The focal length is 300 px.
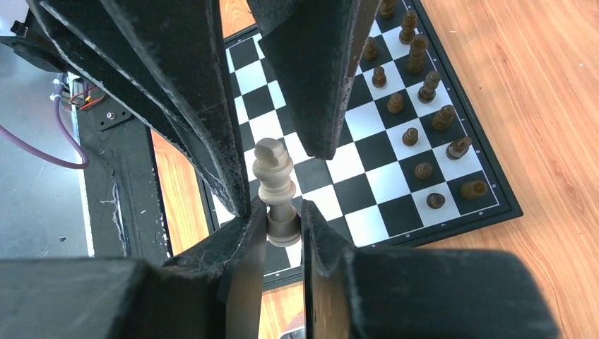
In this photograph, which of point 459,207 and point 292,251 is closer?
point 459,207

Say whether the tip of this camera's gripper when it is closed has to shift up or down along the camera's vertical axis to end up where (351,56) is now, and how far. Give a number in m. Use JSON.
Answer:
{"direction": "up", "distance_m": 0.053}

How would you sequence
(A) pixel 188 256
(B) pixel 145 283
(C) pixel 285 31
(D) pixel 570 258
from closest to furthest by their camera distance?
(B) pixel 145 283, (A) pixel 188 256, (C) pixel 285 31, (D) pixel 570 258

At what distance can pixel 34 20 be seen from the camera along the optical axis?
330 millimetres

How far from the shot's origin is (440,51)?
318mm

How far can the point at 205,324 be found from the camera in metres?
0.050

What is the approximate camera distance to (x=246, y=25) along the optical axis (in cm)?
41.7

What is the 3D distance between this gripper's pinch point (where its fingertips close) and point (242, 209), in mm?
44

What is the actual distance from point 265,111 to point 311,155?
9.50 inches

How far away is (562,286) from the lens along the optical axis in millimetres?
278

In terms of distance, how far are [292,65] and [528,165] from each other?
0.302 m

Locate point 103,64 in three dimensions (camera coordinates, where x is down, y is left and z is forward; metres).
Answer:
(-0.032, 0.061, 0.094)

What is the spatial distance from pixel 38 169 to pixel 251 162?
380mm

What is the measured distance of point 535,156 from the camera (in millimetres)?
299

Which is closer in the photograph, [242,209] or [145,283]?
[145,283]

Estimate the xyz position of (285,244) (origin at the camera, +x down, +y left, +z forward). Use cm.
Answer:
(3.4, 0.5, 13.7)

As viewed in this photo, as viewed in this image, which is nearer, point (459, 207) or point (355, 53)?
point (355, 53)

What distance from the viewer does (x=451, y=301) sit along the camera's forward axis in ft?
0.100

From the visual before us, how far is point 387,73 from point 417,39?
2.35 inches

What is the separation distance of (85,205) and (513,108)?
0.564 metres

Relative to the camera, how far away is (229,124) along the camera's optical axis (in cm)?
7.8

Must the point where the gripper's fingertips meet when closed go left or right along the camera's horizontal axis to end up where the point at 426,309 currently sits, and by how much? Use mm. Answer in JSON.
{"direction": "right", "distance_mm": 19}

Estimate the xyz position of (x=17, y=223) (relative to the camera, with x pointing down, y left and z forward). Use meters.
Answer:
(0.088, 0.440, 0.473)

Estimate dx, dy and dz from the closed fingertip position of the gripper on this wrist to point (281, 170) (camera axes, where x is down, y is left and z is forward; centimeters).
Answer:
(-1.7, 0.0, -3.4)

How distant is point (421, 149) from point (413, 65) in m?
0.087

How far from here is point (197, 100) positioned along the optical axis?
6.7 centimetres

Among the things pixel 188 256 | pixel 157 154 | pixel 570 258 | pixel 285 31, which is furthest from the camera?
pixel 157 154
